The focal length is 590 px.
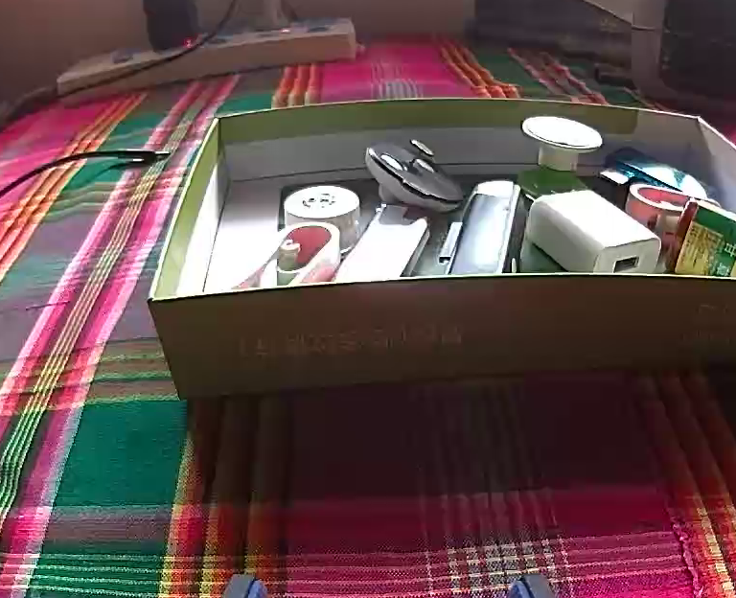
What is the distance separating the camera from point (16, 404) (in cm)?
16.9

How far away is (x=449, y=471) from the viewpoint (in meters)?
0.14

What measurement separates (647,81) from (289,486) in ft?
1.37

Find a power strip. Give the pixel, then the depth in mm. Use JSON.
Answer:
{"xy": [215, 57], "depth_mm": 456}

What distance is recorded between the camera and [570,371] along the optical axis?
0.552ft

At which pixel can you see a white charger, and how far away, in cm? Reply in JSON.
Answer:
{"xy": [588, 239], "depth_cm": 19.2}

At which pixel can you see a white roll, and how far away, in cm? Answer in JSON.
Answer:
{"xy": [322, 210], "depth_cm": 20.9}

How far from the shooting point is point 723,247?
0.606ft

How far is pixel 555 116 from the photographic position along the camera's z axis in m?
0.27

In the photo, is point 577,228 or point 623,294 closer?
point 623,294

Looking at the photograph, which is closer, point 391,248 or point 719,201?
point 391,248

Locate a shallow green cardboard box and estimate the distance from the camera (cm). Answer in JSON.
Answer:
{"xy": [483, 339], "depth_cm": 15.6}

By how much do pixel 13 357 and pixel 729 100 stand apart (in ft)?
1.62

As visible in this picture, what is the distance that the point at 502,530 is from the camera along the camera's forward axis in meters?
0.13

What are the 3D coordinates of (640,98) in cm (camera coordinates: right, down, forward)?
(21.0, -17.1, 41.9)

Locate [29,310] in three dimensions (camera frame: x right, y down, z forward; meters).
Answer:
(-0.135, -0.002, 0.211)

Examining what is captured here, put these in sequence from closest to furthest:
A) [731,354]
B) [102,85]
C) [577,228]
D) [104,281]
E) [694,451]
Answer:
[694,451]
[731,354]
[577,228]
[104,281]
[102,85]

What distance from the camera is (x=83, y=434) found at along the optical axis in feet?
0.52

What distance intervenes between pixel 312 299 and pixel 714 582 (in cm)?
12.1

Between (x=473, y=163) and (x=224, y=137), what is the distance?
11.6cm

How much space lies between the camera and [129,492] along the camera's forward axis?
141 mm
